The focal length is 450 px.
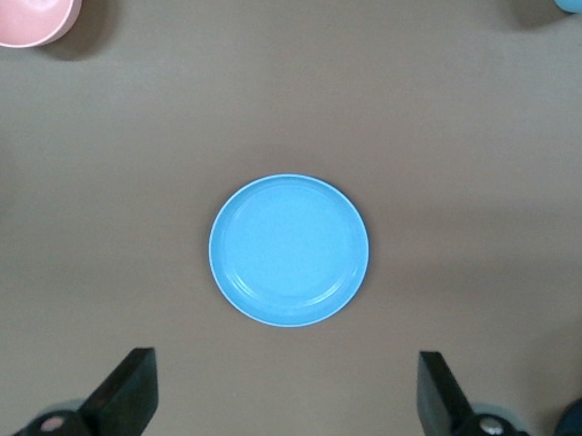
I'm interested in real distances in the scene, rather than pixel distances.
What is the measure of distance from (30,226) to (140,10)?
0.31m

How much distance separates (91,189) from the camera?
1.891ft

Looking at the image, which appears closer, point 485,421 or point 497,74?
point 485,421

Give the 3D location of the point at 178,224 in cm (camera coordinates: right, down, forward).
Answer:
(-14.3, 0.8, 58.0)

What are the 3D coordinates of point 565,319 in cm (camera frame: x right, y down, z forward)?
(37.2, 13.8, 58.0)

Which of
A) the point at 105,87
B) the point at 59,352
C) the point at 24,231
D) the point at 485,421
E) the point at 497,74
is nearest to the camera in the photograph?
the point at 485,421

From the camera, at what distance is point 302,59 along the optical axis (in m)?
0.52

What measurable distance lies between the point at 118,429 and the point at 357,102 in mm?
468

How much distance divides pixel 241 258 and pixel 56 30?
330 mm

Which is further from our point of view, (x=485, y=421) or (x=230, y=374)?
(x=230, y=374)

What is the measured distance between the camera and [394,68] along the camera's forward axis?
1.702 ft

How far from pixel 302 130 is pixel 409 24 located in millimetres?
177

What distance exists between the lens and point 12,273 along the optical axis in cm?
60.9

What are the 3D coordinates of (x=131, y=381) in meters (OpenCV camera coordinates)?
(-0.046, 0.048, 0.134)

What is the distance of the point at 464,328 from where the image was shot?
591 millimetres

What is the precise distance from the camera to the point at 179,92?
54.1 cm

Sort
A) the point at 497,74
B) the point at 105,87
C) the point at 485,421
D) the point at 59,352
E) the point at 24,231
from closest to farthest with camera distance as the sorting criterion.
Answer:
the point at 485,421 → the point at 497,74 → the point at 105,87 → the point at 24,231 → the point at 59,352

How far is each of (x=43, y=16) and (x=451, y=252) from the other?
22.40 inches

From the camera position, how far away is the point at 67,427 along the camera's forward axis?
11.1 cm

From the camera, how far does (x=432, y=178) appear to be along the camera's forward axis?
547 mm

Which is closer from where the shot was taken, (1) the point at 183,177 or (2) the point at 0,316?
(1) the point at 183,177

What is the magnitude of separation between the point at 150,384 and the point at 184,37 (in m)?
0.47

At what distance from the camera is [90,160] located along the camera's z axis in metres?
0.57
